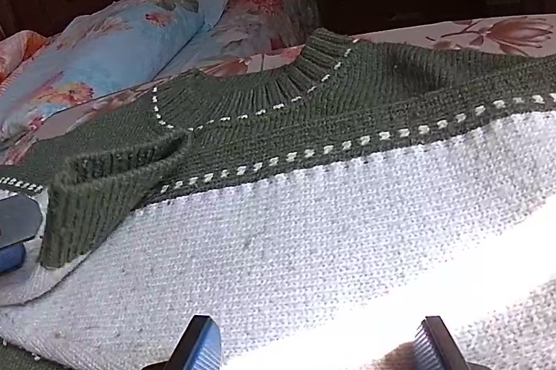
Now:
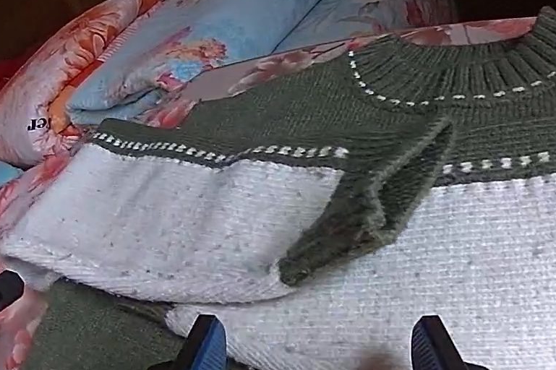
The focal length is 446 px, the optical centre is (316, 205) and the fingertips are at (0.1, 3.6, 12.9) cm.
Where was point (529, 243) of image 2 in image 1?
[243, 236]
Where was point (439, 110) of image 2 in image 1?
[205, 132]
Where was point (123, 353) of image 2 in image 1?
out of view
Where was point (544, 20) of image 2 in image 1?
[314, 41]
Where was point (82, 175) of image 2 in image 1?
out of view
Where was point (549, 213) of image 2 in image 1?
[266, 209]
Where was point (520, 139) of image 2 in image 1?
[259, 149]
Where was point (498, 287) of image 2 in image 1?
[210, 275]
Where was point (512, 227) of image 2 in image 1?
[232, 225]
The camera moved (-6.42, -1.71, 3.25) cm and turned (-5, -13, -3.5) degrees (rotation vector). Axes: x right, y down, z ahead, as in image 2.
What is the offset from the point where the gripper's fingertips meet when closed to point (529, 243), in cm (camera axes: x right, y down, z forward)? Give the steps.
Same point in image 1: (243, 236)
Lens distortion: too large to triangulate
Estimated depth ≈ 14.4 cm
Right of the camera ≈ 7.5 cm
Down from the camera ≈ 1.3 cm
Offset = (right, down, depth) - fingertips = (7.5, 1.3, 14.4) - (0.1, 3.6, 12.9) = (7.4, -2.3, 1.5) cm
Would the fingertips close on that exact spot? no
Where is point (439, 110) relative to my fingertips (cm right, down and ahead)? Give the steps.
Same point in image 1: (205, 132)
Lens distortion: too large to triangulate
Estimated depth ≈ 21.6 cm
Right of the camera ≈ 6.2 cm
Down from the camera ≈ -4.8 cm
Offset = (right, down, depth) - fingertips = (6.2, -4.8, 21.6) - (0.1, 3.6, 12.9) = (6.1, -8.4, 8.7) cm
Would the fingertips close on that exact spot? no
